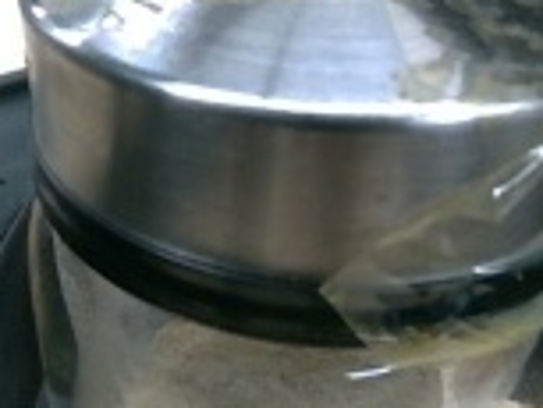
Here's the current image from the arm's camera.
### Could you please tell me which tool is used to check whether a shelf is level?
A spirit level

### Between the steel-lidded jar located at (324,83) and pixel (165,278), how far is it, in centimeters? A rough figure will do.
2

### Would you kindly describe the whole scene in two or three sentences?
A container with a brushed metal top fills most of the view, with a black ring below the metal and a see-through, pale-looking body underneath. A yellowish, transparent strip clings to the right side. Something dark is visible along the left edge, with a small bright patch at the upper left.

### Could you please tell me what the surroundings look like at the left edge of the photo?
Mostly dark, with a bright patch above

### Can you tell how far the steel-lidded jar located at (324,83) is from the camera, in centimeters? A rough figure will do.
5

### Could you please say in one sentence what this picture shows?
It is a blurry close-up of a clear container with a shiny metal lid, a black band beneath the lid and a piece of clear, yellowish tape or film stuck across it.

